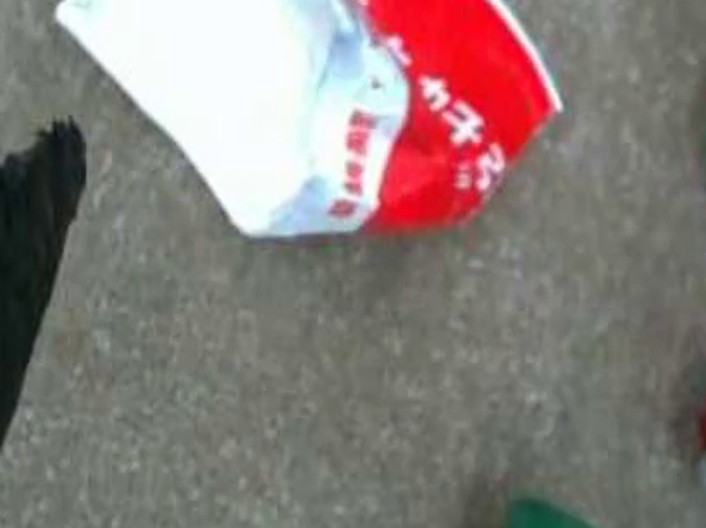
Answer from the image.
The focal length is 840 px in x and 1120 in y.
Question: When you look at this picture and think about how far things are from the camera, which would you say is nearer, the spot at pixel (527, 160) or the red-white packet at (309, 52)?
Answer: The red-white packet at (309, 52), it seems.

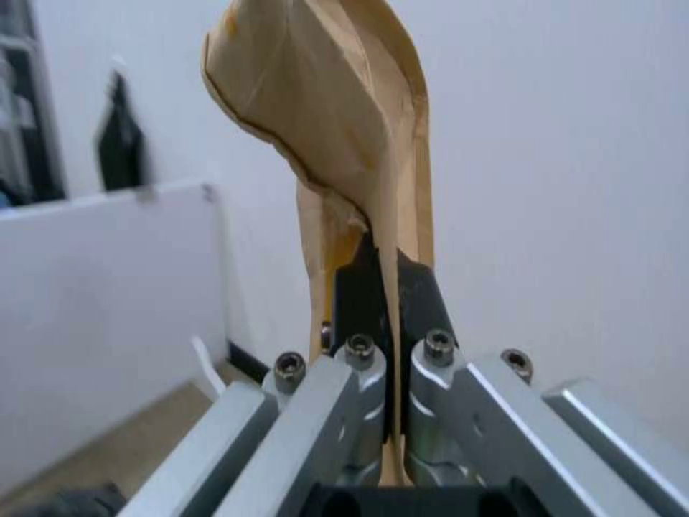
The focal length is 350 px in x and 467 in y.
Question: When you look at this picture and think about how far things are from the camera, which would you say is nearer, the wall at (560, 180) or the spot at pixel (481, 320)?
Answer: The wall at (560, 180), it seems.

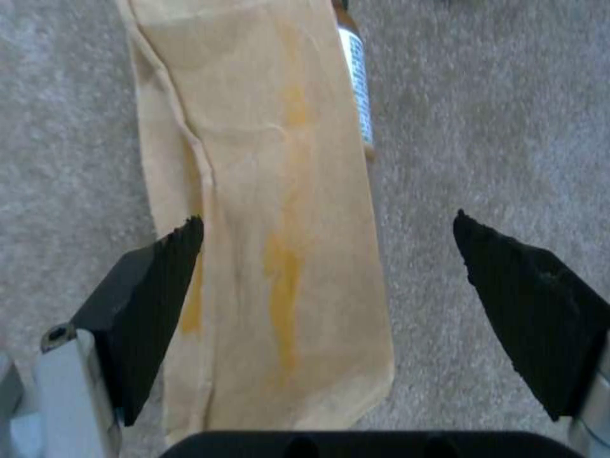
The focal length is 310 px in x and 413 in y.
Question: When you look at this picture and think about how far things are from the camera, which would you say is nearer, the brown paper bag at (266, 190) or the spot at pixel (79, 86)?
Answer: The brown paper bag at (266, 190), it seems.

